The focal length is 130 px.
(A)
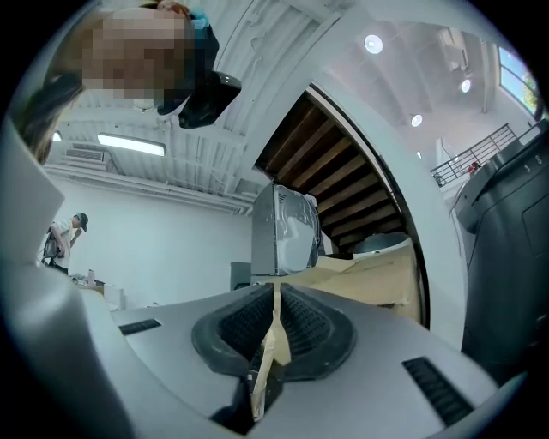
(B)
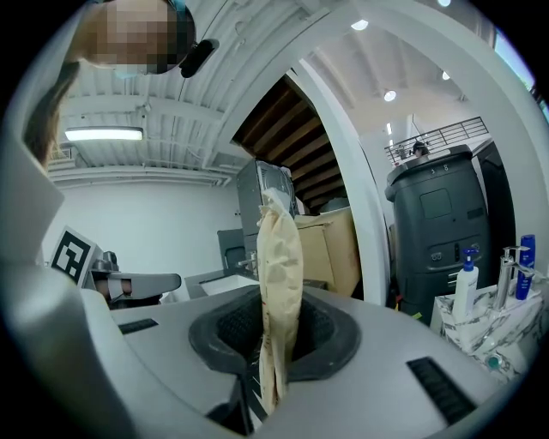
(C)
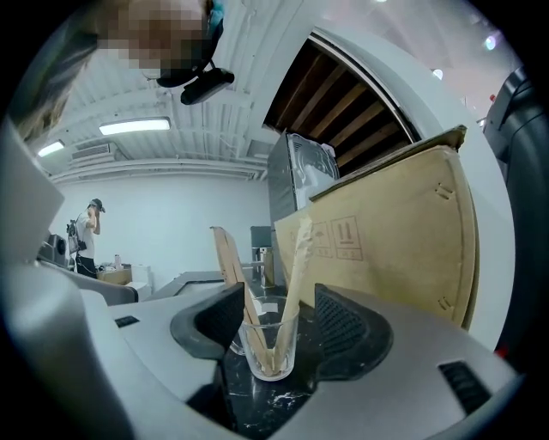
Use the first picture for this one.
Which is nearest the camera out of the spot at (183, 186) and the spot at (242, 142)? spot at (242, 142)
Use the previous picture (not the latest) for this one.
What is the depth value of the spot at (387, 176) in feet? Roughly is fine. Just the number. 2
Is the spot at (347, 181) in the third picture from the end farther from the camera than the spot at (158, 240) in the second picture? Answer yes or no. no
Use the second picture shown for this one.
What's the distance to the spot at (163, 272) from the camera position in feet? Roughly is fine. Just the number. 6
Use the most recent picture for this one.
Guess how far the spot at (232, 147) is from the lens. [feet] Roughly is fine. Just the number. 7
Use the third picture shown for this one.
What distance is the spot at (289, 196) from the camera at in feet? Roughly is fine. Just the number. 3
